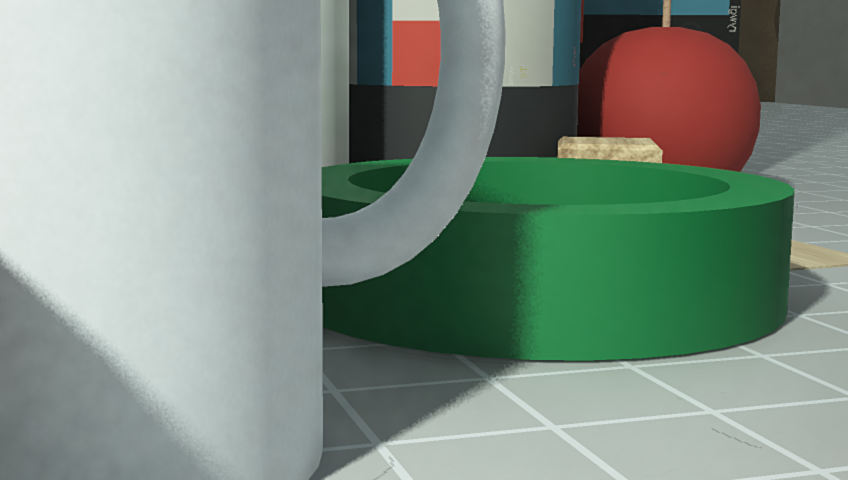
please estimate depth for the surface at (82, 45)
No need to be exact.

11cm

please estimate depth for the surface at (538, 365)
No need to be exact.

19cm

please estimate depth for the surface at (630, 72)
No need to be exact.

36cm

please estimate depth for the surface at (308, 83)
No need to be exact.

13cm

please estimate depth for the surface at (50, 262)
No need to be exact.

11cm

please estimate depth for the surface at (742, 16)
No need to be exact.

115cm

The surface at (479, 76) — depth? No need to be exact.

17cm

